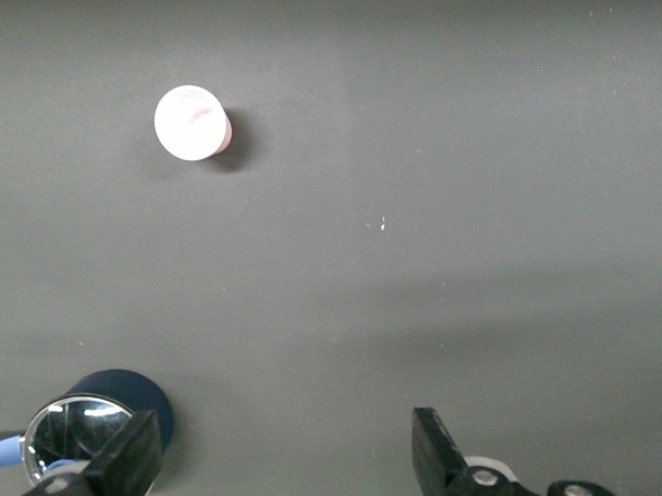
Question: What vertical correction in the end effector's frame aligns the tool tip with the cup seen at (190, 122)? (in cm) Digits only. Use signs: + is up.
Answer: 20.2

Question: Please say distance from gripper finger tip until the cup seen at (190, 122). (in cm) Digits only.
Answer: 41.2

